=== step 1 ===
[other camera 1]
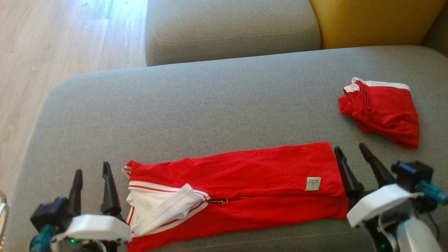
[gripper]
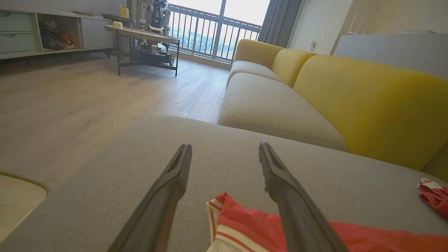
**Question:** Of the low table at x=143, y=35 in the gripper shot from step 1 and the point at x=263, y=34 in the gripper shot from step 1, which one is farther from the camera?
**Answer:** the point at x=263, y=34 in the gripper shot from step 1

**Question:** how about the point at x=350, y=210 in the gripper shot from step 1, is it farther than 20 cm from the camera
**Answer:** yes

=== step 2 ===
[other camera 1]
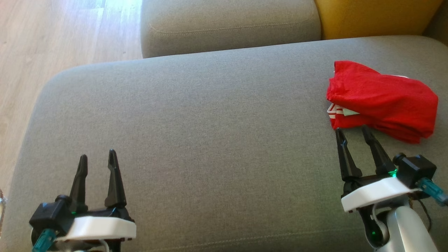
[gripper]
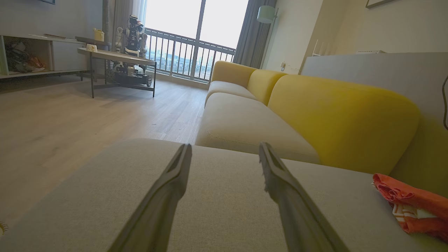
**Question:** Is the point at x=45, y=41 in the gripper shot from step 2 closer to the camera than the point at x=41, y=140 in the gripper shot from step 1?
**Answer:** no

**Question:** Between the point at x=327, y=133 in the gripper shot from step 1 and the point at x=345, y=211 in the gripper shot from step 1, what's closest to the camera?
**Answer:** the point at x=345, y=211 in the gripper shot from step 1

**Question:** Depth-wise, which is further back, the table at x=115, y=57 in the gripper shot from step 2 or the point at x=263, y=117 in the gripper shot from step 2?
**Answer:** the table at x=115, y=57 in the gripper shot from step 2

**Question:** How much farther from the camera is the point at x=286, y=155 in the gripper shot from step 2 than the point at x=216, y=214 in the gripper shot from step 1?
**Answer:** 52.3 cm

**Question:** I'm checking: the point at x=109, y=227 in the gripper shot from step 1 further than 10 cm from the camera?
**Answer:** yes

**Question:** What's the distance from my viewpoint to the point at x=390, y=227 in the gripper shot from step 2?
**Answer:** 32.8 cm

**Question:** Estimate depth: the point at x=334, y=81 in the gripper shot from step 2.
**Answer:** 90.8 cm

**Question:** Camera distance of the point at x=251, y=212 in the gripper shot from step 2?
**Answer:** 30.3 cm

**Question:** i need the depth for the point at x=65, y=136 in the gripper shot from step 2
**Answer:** 103.1 cm

